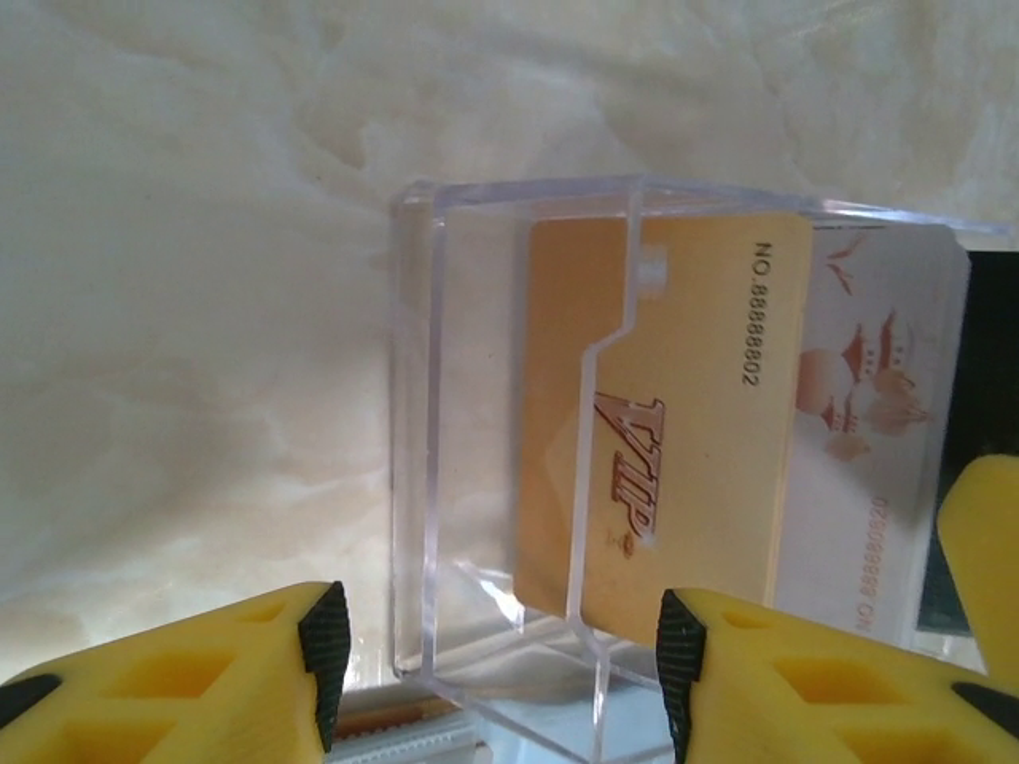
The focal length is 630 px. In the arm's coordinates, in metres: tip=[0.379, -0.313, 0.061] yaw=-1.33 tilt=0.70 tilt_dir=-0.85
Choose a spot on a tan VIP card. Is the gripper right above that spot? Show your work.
Tan VIP card: pixel (685, 462)
Spot straight below the gripper: (374, 526)
Offset right in the picture: about 0.044 m
Offset up in the picture: about 0.017 m
Picture right, in the arm's axes = (cos(yaw), sin(yaw)) = (cos(-1.33), sin(-1.33)) = (0.238, -0.971)
Picture up, in the arm's axes = (-sin(yaw), cos(yaw)) = (0.971, 0.238)
Move = offset right * picture right + offset up * picture up = 0.044 * (0.238, -0.971) + 0.017 * (0.971, 0.238) = (0.027, -0.039) m
New position = tip + move = (0.379, -0.313) + (0.027, -0.039) = (0.406, -0.352) m
Distance to move = sqrt(0.027^2 + (-0.039)^2) = 0.047 m
Lined up (within 0.02 m)? 0.047 >= 0.02, so no
